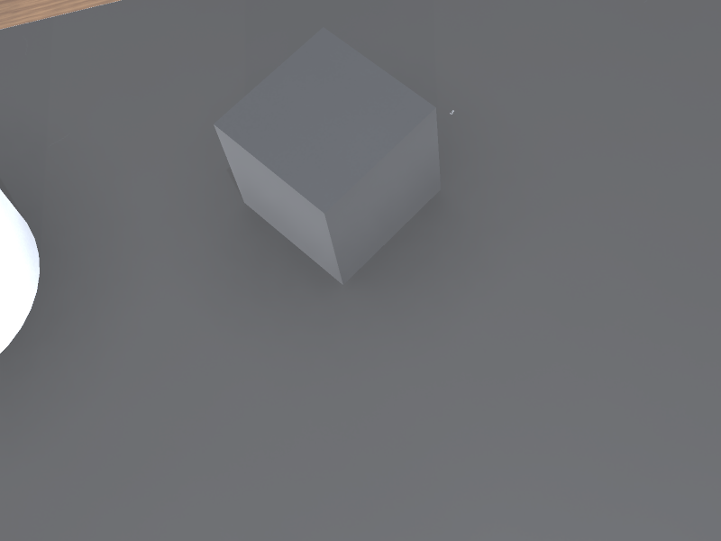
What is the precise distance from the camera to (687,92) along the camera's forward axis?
0.349m

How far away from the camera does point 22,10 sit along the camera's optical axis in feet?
4.951

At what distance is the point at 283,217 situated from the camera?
0.324m

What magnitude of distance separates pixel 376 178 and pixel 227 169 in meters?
0.073

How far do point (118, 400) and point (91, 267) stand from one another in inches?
1.89

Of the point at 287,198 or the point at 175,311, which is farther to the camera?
the point at 175,311

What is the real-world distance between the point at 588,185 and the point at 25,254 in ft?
0.589

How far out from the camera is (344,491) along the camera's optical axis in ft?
0.988

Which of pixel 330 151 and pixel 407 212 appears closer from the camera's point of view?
pixel 330 151

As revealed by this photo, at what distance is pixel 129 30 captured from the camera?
0.384 meters

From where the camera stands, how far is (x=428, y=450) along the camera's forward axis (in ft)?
0.997

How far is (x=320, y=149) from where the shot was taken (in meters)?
0.299

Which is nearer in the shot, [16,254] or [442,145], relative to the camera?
[16,254]

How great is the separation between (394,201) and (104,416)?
109mm

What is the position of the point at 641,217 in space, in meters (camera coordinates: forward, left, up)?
(0.330, -0.088, 0.016)

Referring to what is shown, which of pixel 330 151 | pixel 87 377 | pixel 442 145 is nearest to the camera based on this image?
pixel 330 151

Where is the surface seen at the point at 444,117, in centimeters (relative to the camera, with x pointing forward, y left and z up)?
(35.4, -2.8, 5.1)

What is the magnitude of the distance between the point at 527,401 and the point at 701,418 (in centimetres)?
4.9

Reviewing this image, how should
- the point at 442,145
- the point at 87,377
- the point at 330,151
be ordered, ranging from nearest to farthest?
the point at 330,151 < the point at 87,377 < the point at 442,145

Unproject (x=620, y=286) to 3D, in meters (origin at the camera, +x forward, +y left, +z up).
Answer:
(0.321, -0.079, -0.005)

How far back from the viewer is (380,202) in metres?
0.313

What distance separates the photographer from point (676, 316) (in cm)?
31.5

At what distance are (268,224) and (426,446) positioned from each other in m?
0.090
